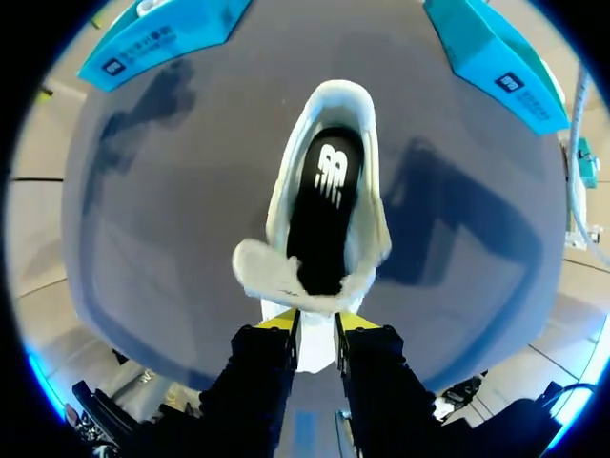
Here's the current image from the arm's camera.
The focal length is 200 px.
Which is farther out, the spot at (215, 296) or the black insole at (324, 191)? the spot at (215, 296)
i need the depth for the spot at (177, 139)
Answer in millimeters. 209 mm
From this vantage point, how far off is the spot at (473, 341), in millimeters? 271 mm
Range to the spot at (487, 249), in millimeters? 250 mm
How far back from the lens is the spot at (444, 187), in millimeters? 235 mm
